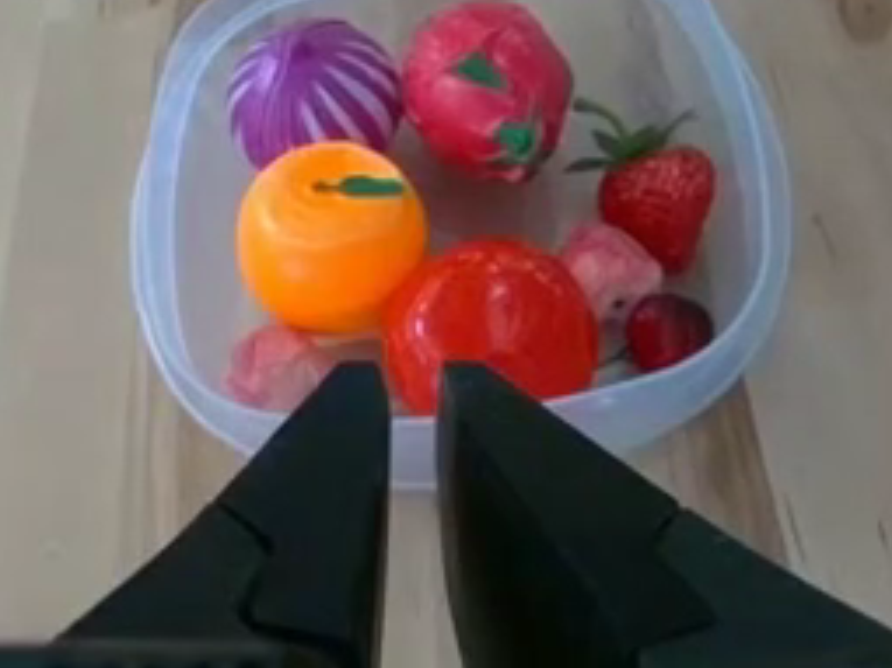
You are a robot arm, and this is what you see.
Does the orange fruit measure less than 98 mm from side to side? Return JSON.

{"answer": true}

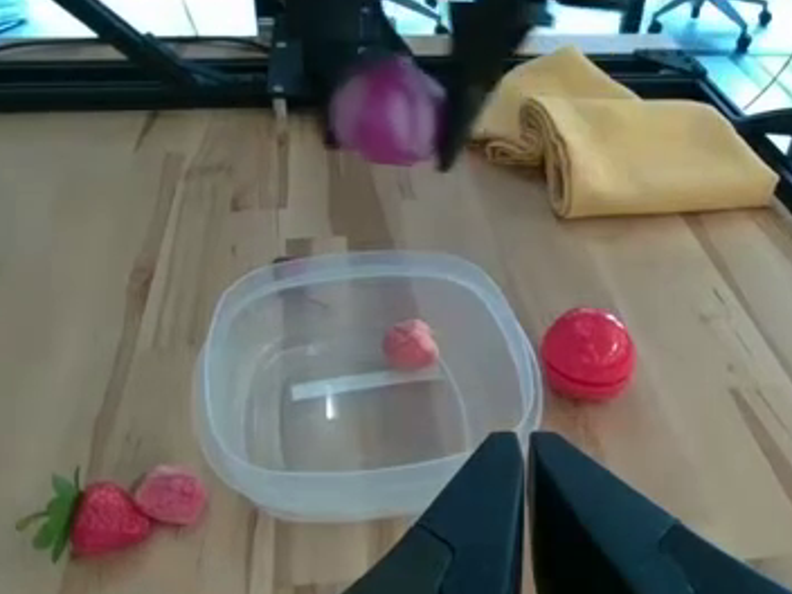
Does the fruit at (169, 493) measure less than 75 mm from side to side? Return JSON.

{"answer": true}

